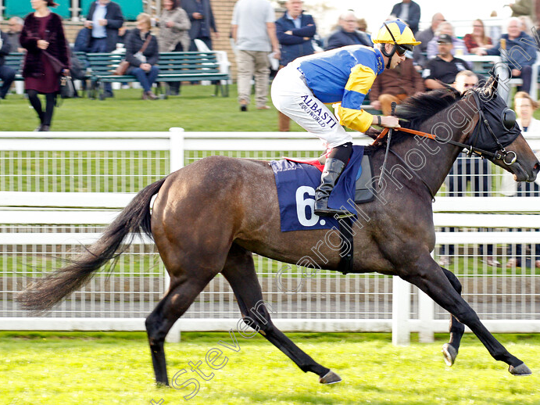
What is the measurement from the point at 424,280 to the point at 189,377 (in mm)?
1389

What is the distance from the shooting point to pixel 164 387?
160 inches

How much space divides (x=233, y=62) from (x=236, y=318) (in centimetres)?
1294

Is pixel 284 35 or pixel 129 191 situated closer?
pixel 129 191

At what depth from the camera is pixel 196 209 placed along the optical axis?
3.92 meters

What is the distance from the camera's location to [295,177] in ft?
13.3

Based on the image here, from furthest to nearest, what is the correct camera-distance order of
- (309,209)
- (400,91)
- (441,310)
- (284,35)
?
(284,35) → (400,91) → (441,310) → (309,209)

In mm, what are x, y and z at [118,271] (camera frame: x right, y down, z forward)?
(-1001, 457, 5130)

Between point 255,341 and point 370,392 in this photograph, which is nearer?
point 370,392

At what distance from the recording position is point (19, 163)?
17.3 ft

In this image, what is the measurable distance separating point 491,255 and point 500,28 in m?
10.6

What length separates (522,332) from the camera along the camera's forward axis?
16.3ft

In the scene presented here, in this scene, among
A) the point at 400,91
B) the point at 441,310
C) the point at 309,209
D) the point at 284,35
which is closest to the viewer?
the point at 309,209

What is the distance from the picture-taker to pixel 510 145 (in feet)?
13.9

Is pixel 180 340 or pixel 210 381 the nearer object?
pixel 210 381

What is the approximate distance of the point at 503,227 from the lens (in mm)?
4847

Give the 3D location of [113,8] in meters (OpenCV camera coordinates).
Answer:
(-2.45, -3.04, 12.16)

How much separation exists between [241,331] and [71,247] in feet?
3.94

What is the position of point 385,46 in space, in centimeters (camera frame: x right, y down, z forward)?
(62, -83, 412)

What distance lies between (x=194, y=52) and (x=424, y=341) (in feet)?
27.5

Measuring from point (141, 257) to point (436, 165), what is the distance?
2.07 metres

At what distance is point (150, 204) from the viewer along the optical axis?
427cm

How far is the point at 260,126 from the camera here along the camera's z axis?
30.8 ft
